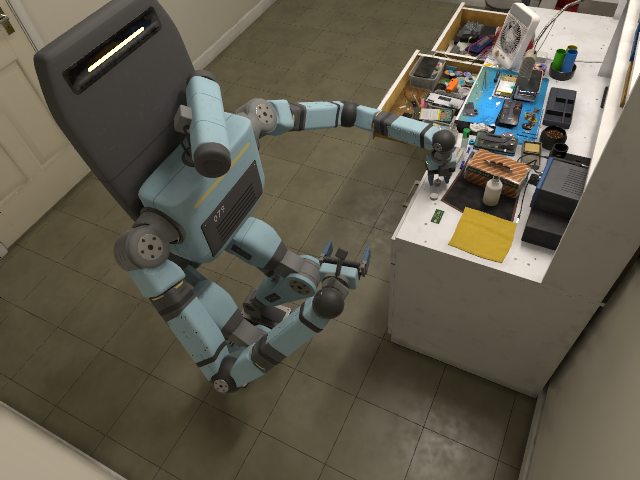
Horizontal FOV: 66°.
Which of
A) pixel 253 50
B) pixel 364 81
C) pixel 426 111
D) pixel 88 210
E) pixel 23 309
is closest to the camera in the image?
pixel 426 111

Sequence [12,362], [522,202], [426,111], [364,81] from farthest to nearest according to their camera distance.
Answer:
[364,81] > [12,362] > [426,111] > [522,202]

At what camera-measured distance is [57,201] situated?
3010 millimetres

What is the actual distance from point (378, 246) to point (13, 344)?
189.0 centimetres

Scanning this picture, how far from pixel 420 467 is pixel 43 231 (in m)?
2.427

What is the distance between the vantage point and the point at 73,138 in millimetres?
1138

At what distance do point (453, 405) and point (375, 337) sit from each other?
443 mm

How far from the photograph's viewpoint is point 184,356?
228.1cm

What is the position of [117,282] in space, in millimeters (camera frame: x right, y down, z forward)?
(-1073, 225, 2588)

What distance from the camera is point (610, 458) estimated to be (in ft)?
3.259

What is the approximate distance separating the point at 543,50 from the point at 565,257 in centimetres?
132.7

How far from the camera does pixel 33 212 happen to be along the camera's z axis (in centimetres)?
288.3

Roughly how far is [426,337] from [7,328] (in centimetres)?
207.0

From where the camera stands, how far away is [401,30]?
391.7 centimetres

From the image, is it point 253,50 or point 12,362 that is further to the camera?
point 253,50

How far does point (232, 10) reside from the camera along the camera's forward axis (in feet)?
12.952

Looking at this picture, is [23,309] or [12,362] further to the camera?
[23,309]

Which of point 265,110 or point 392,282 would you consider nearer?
point 265,110

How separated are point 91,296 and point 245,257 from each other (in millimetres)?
1143

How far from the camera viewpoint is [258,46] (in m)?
3.959

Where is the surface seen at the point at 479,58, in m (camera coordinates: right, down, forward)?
(0.748, -0.851, 2.290)

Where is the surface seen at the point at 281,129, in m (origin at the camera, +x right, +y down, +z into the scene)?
(-0.126, -0.363, 1.604)

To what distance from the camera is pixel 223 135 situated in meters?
1.191
